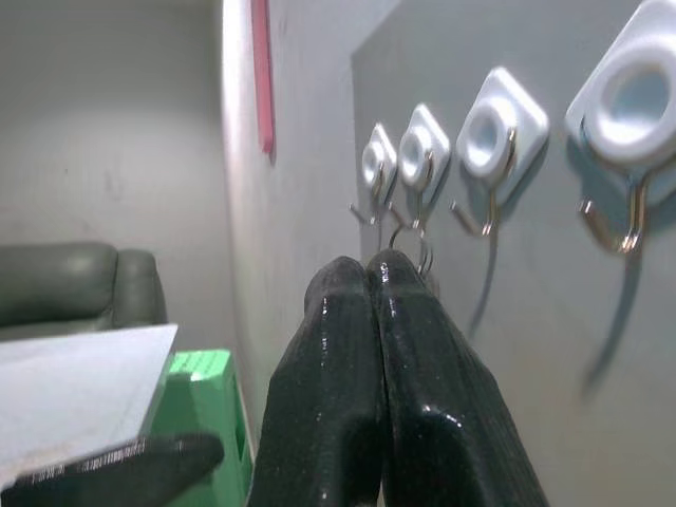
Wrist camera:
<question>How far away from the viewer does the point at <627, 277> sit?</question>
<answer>The point at <627, 277> lies at roughly 0.128 m from the camera.</answer>
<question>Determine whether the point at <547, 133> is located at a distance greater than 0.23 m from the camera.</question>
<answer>no</answer>
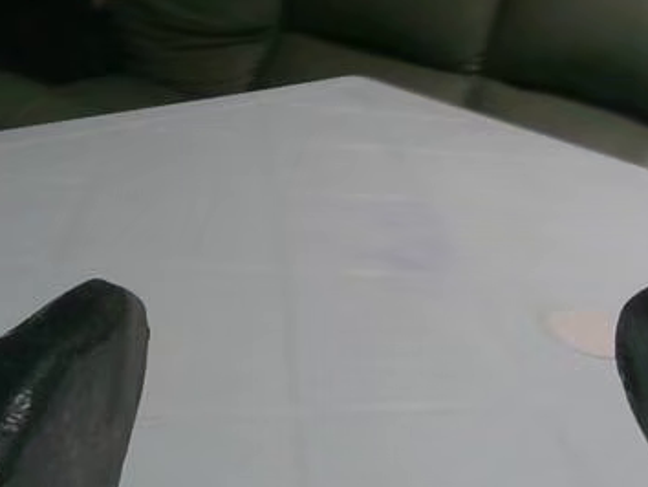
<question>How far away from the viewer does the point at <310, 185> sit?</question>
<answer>The point at <310, 185> lies at roughly 0.499 m from the camera.</answer>
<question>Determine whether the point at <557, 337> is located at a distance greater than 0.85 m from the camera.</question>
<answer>no</answer>
